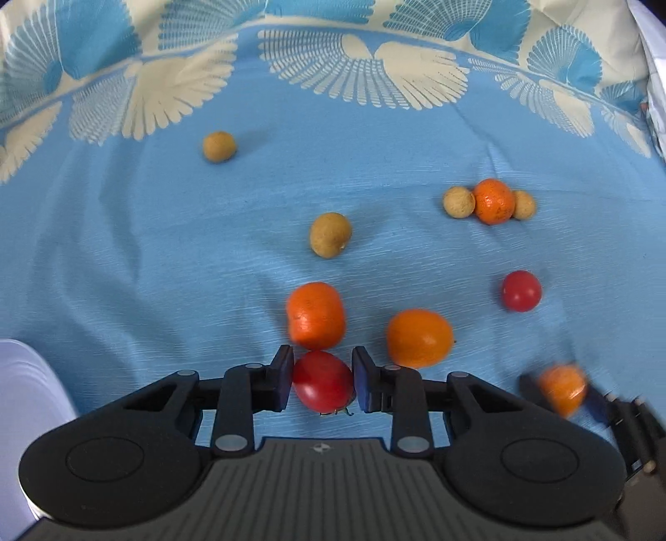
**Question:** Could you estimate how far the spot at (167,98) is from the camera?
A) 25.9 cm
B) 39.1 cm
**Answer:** A) 25.9 cm

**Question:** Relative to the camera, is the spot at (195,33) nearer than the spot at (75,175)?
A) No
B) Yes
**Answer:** A) No

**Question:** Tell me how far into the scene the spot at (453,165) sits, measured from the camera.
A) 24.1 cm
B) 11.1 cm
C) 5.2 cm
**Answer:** A) 24.1 cm

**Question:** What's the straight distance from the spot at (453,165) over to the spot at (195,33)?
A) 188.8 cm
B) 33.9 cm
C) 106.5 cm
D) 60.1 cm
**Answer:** B) 33.9 cm

